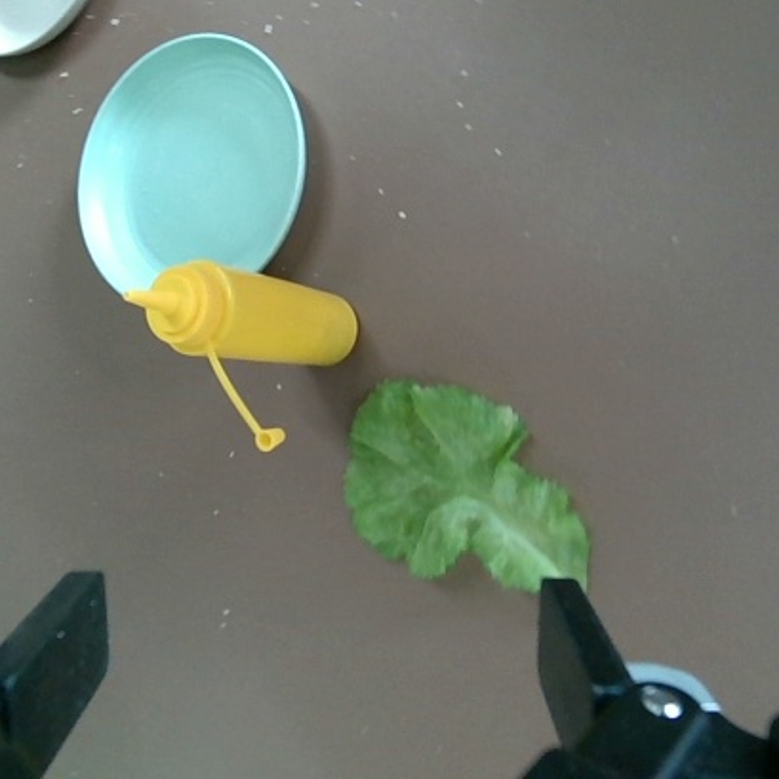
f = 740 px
<question>If a left-to-right scan line sweeps across the photo, does it pass the gripper after or before the yellow squeeze bottle @ x=210, y=311?</question>
<answer>after</answer>
<question>Which of the yellow squeeze bottle @ x=210, y=311 or the lettuce could be slid left, as the camera sees it, without getting any closer to the other?</question>
<answer>the yellow squeeze bottle</answer>
